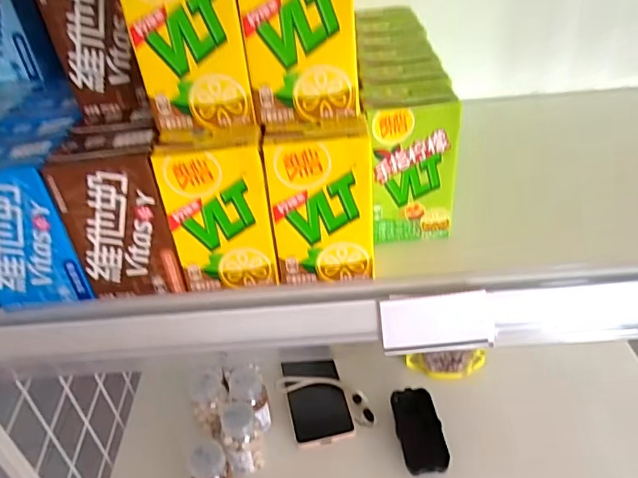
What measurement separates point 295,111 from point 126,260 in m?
0.150

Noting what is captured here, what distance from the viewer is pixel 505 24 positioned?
0.566 m

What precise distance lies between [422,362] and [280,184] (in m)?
0.467

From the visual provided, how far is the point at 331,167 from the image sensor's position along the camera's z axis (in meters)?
0.312

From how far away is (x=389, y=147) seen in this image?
1.156ft

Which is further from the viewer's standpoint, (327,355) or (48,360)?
(327,355)

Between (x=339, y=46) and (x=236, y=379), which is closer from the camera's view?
(x=339, y=46)

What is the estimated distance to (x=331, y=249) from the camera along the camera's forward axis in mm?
345

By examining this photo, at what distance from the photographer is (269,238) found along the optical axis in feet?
1.126

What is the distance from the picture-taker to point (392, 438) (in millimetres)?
640

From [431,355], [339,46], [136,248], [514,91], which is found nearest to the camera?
[339,46]

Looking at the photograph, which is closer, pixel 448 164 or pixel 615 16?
pixel 448 164

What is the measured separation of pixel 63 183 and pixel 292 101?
14.7 cm

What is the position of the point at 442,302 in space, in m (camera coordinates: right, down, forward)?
(0.082, 0.042, 0.345)

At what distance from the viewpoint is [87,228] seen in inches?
13.02

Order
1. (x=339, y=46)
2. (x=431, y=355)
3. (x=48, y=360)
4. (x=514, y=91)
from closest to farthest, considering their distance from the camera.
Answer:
1. (x=339, y=46)
2. (x=48, y=360)
3. (x=514, y=91)
4. (x=431, y=355)

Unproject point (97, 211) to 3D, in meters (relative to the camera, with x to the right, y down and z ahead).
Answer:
(-0.139, -0.017, 0.325)

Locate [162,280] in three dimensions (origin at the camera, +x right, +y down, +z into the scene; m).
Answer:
(-0.108, 0.029, 0.358)

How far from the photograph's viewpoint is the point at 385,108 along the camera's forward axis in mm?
336

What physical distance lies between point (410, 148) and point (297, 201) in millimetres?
90

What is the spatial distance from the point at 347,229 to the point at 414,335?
8.6cm

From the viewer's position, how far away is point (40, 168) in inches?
12.15

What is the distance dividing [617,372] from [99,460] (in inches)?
27.35
